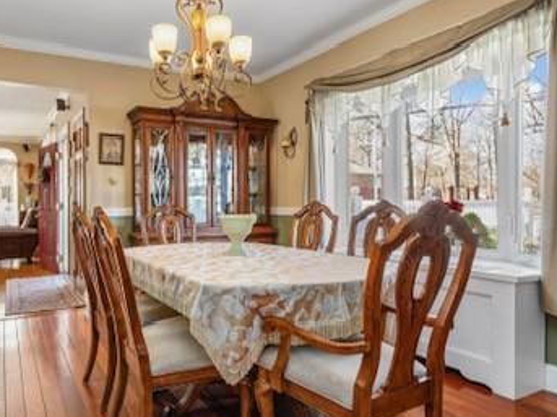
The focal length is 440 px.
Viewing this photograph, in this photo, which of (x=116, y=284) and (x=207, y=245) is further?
(x=207, y=245)

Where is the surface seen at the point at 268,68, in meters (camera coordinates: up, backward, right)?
(1.53, -4.87, -0.15)

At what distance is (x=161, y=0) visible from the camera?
3067 millimetres

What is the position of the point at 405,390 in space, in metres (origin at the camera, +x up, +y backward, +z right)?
(-0.59, -1.51, 0.39)

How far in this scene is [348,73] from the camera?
3.78m

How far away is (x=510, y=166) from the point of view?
297 centimetres

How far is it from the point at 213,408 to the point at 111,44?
3222mm

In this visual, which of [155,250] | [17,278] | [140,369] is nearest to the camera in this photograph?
[140,369]

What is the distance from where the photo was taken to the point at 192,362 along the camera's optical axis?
5.59 feet

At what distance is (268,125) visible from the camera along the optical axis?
4687 mm

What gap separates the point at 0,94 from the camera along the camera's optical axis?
17.0ft

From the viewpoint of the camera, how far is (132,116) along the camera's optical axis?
3998mm

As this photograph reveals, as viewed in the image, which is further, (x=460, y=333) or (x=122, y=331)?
(x=460, y=333)

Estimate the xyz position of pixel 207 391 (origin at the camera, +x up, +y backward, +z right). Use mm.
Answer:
(-1002, -2336, -402)

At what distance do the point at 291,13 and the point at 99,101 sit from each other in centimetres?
195

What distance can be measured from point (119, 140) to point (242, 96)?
155cm

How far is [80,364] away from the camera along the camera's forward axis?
102 inches

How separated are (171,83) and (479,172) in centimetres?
307

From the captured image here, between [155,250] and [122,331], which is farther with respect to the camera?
[155,250]

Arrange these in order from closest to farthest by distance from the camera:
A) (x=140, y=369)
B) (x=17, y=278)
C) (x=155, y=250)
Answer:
1. (x=140, y=369)
2. (x=155, y=250)
3. (x=17, y=278)

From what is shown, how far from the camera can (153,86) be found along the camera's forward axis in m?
4.37

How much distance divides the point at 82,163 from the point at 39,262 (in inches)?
145

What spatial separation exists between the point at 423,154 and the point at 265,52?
186 cm
